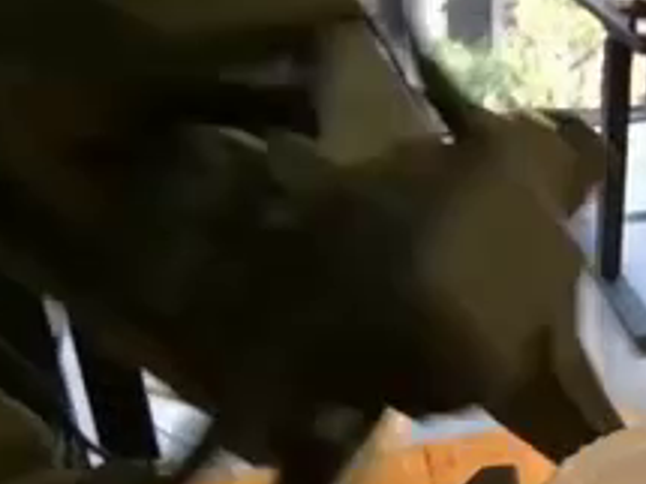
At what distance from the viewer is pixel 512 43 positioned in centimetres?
368.0

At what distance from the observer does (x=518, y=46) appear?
368.6cm

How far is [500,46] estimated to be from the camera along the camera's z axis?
3.69 metres

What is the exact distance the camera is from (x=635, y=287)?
257.8 centimetres

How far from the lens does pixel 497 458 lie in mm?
677
